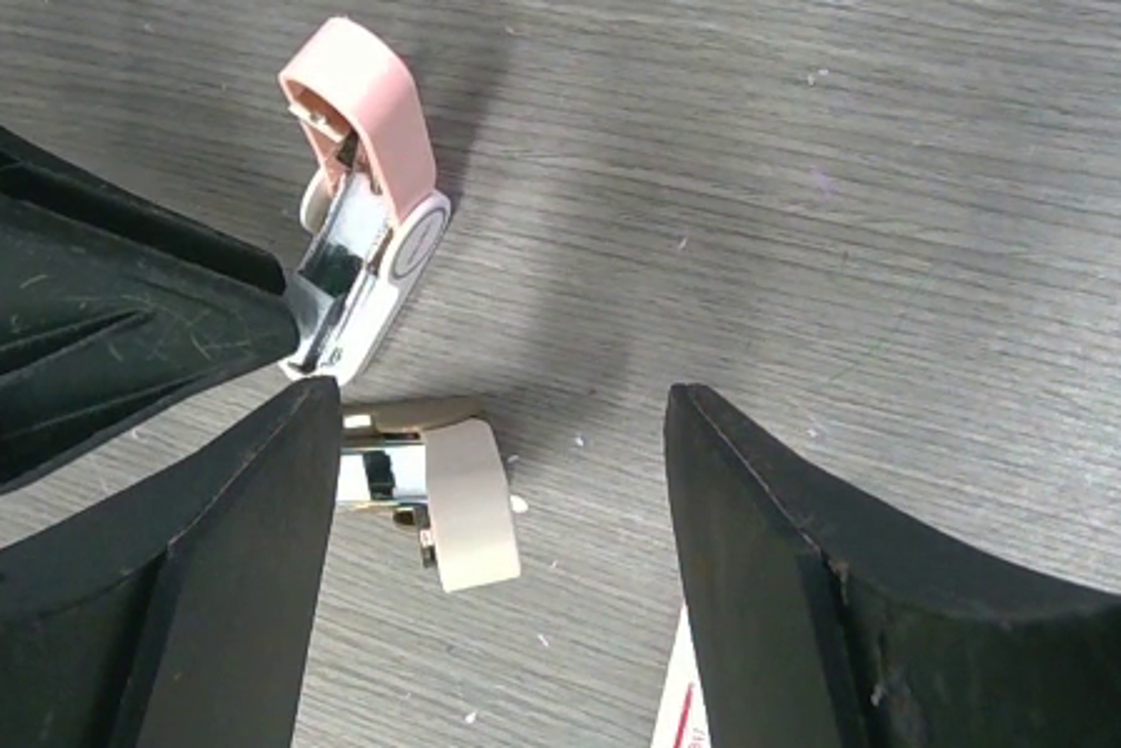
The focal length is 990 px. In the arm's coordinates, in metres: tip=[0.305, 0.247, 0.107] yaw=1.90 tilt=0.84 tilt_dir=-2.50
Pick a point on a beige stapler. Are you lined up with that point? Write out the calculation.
Beige stapler: at (444, 509)
Spot straight below the gripper: (631, 328)
Offset right in the image ≈ -0.020 m
Offset up in the image ≈ -0.026 m
Image right, in the arm's axes = (cos(yaw), sin(yaw)) = (cos(1.90), sin(1.90)) = (-0.323, 0.946)
Image up, in the arm's axes = (-sin(yaw), cos(yaw)) = (-0.946, -0.323)
Move = offset right × image right + offset up × image up = -0.020 × (-0.323, 0.946) + (-0.026) × (-0.946, -0.323) = (0.031, -0.011) m
New position = tip + move = (0.305, 0.247) + (0.031, -0.011) = (0.336, 0.236) m
Length of the move = √(0.031² + (-0.011)²) = 0.033 m
Lined up (within 0.02 m)? 0.033 ≥ 0.02, so no
